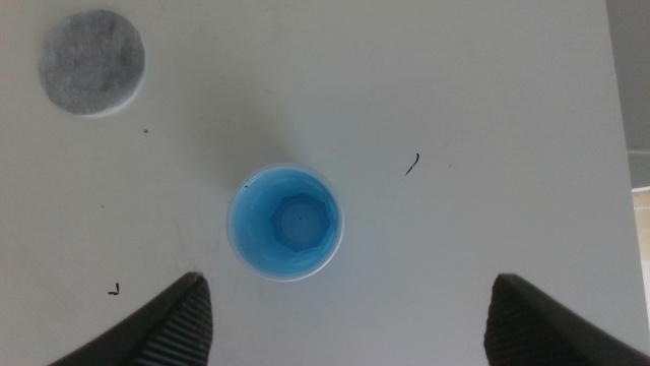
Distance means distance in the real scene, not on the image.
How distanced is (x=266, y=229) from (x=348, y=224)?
6.3 centimetres

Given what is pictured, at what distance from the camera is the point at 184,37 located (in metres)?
0.377

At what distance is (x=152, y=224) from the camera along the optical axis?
0.364 metres

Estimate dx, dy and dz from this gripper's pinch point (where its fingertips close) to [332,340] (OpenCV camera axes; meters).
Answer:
(-0.001, 0.087, 0.228)

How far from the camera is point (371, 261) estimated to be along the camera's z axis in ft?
1.146

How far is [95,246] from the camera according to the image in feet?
1.201

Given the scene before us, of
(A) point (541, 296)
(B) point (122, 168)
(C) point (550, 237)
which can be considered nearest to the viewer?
(A) point (541, 296)

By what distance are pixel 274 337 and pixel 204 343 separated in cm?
25.0

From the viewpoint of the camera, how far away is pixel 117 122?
1.224 ft

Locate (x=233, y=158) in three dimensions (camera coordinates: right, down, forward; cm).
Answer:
(-7.3, -1.9, 36.4)

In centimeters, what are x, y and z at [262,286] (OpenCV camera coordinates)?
(-4.8, 8.0, 35.3)

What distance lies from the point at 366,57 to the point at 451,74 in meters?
0.068

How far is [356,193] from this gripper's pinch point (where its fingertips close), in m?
0.238

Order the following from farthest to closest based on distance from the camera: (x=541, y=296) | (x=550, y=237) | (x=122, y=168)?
(x=122, y=168) → (x=550, y=237) → (x=541, y=296)

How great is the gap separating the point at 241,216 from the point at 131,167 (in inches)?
5.10

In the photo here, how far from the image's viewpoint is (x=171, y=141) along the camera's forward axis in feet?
1.210

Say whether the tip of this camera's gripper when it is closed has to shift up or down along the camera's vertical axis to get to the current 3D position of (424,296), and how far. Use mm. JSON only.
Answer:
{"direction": "down", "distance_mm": 54}

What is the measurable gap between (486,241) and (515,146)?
0.075 meters

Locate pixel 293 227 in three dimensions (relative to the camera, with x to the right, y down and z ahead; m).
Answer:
(-0.024, 0.035, 0.354)

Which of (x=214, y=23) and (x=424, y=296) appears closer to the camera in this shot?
(x=424, y=296)

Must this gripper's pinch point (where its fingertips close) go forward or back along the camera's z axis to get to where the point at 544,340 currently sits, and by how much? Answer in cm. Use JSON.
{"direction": "back", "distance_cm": 2.9}

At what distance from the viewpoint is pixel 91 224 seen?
368mm

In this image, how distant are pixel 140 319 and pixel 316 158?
275mm

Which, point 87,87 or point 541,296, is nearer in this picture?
point 541,296

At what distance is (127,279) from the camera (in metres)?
0.362

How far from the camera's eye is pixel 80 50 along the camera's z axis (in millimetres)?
377
